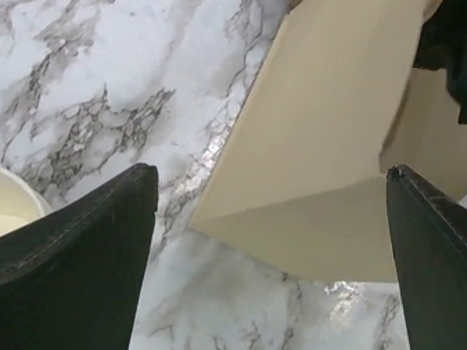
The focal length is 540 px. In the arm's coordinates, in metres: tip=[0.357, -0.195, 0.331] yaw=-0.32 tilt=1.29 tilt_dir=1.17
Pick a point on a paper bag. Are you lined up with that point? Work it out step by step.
Paper bag: at (340, 108)
Going straight down, the gripper lands at: (181, 281)
Error right in the image ≈ 0.050 m
Error up in the image ≈ 0.056 m
Image right, in the arm's axes = (cos(yaw), sin(yaw)) = (cos(-0.32), sin(-0.32)) = (0.949, -0.315)
Image up, in the arm's axes = (-sin(yaw), cos(yaw)) = (0.315, 0.949)
Move = error right * image right + error up * image up = 0.050 * (0.949, -0.315) + 0.056 * (0.315, 0.949) = (0.065, 0.037) m
Goal = tip + move = (0.357, -0.195) + (0.065, 0.037) = (0.422, -0.158) m
Length of the move = sqrt(0.065^2 + 0.037^2) = 0.075 m
Lined up (within 0.02 m)? 0.075 >= 0.02, so no
